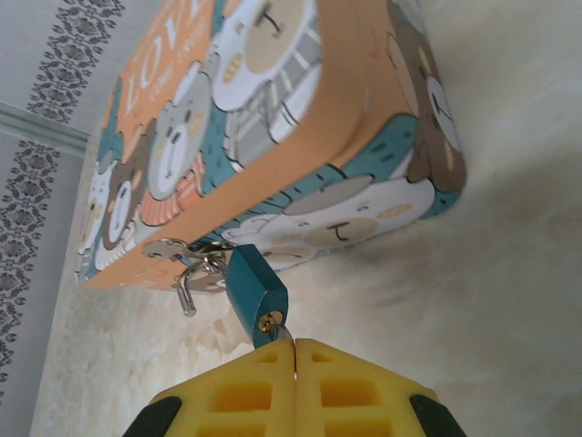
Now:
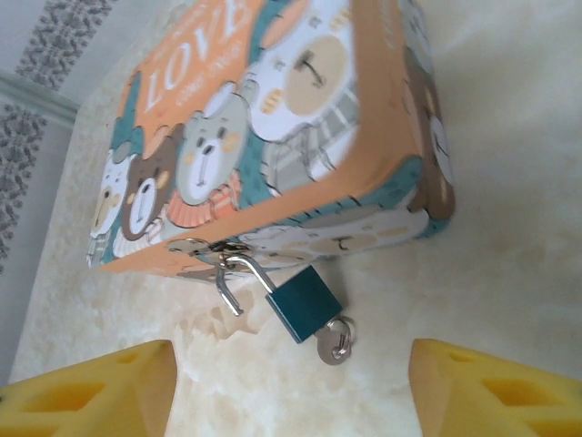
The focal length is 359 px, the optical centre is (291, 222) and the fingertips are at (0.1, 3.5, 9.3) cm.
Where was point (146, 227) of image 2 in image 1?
[122, 232]
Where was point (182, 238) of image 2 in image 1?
[155, 239]
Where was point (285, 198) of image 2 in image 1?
[247, 171]
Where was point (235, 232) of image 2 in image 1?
[211, 226]
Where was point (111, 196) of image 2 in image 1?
[96, 207]
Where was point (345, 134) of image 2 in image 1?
[306, 78]
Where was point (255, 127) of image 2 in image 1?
[217, 101]
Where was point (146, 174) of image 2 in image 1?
[124, 178]
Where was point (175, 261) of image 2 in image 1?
[163, 270]
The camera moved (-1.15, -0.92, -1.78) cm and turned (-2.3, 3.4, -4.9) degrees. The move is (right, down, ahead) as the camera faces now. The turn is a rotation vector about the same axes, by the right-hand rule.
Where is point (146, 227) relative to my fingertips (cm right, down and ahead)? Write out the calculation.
Match in image 1: (122, 232)
Lens distortion: small
With the camera's turn undone = (122, 232) rotated by (2.3, -3.4, 4.9) degrees = (96, 202)
Disparity in x = 96 - 146 = -50 px
Pixels from centre = 96 - 291 = -195 px
Depth = (focal length * move right - pixels from centre * move ahead) / disparity = (359 * (-1.15) - (-195) * (-1.78)) / (-50) = (-412.85 - 347.1) / (-50) = -759.95 / (-50) = 15.2 cm
Right of the camera = (x - centre x) * depth / focal length = (146 - 291) * 15.2 / 359 = -6.1 cm
Down from the camera = (y - centre y) * depth / focal length = (227 - 222) * 15.2 / 359 = 0.2 cm
From the fingertips = (right, down, depth) - fingertips = (-6.1, 0.2, 15.2) - (0.1, 3.5, 9.3) = (-6.2, -3.3, 5.9) cm
Would the fingertips close on that exact spot? no
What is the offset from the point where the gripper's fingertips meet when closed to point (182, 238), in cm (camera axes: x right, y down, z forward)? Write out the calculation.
Match in image 1: (155, 239)
Lens distortion: small
With the camera's turn undone = (155, 239) rotated by (2.3, -3.4, 4.9) degrees = (130, 212)
Disparity in x = 130 - 182 = -52 px
Pixels from centre = 130 - 291 = -161 px
Depth = (focal length * move right - pixels from centre * move ahead) / disparity = (359 * (-1.15) - (-161) * (-1.78)) / (-52) = (-412.85 - 286.58) / (-52) = -699.43 / (-52) = 13.5 cm
Right of the camera = (x - centre x) * depth / focal length = (182 - 291) * 13.5 / 359 = -4.1 cm
Down from the camera = (y - centre y) * depth / focal length = (238 - 222) * 13.5 / 359 = 0.6 cm
From the fingertips = (right, down, depth) - fingertips = (-4.1, 0.6, 13.5) - (0.1, 3.5, 9.3) = (-4.2, -2.9, 4.2) cm
Would the fingertips close on that exact spot? no
